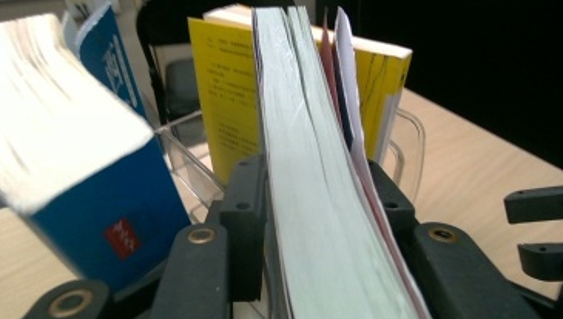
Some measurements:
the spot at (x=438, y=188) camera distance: 0.414m
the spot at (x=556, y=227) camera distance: 0.368m
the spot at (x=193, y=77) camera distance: 1.194m
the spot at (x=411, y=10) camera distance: 1.232m
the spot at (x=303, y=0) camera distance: 1.530m
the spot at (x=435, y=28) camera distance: 1.151m
